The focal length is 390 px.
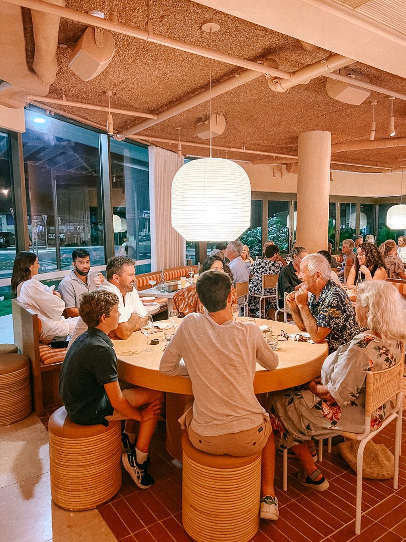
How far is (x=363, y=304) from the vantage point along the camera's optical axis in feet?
7.91

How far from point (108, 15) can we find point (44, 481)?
340 centimetres

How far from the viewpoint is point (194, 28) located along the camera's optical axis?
319cm

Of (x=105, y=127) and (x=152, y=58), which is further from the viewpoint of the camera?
(x=105, y=127)

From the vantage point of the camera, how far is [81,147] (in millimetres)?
7070

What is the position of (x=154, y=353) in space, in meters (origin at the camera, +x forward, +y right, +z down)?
(2.82, -0.36, 0.60)

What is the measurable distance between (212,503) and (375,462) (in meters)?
1.39

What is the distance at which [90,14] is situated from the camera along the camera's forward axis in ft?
8.93

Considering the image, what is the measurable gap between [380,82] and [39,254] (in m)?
5.13

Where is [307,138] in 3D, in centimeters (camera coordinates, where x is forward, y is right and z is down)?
(640, 172, -218)

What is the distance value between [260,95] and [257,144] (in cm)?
333

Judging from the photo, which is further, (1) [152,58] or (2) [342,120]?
(2) [342,120]

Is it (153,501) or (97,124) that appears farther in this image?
(97,124)

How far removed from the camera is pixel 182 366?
238 centimetres

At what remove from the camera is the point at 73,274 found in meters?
5.08

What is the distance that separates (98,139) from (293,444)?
19.7 ft

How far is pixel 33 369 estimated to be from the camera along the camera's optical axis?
3.79 m

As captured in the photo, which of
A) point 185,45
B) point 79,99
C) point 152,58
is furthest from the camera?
point 79,99

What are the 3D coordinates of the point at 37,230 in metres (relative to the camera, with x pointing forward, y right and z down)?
(5.95, -2.54, -0.63)

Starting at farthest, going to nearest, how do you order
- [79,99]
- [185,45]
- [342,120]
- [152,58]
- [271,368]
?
[342,120] > [79,99] > [152,58] > [185,45] > [271,368]

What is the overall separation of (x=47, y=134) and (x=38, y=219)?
1.45 metres

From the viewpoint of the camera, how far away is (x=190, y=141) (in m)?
7.75

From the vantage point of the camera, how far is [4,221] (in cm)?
509
